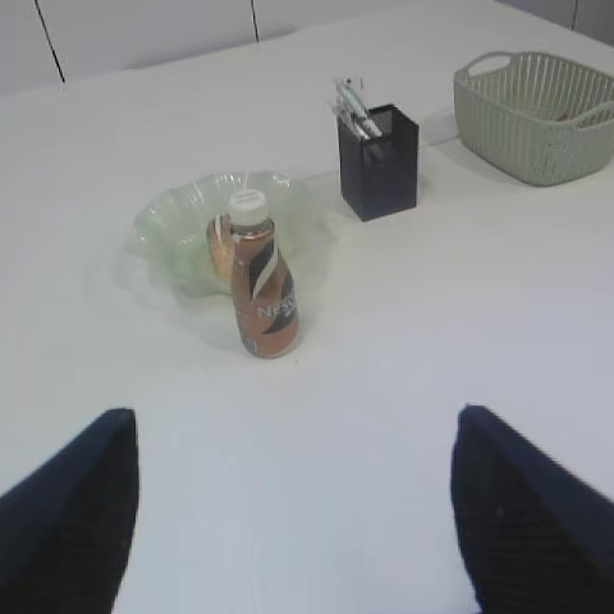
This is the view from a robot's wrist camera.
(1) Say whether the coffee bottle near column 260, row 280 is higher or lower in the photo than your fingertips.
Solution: higher
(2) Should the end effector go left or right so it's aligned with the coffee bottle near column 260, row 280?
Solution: left
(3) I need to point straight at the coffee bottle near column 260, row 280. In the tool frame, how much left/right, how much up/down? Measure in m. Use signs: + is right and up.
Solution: [-0.024, -0.114]
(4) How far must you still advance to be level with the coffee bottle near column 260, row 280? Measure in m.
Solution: 0.399
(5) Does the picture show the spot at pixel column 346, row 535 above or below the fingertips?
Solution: below
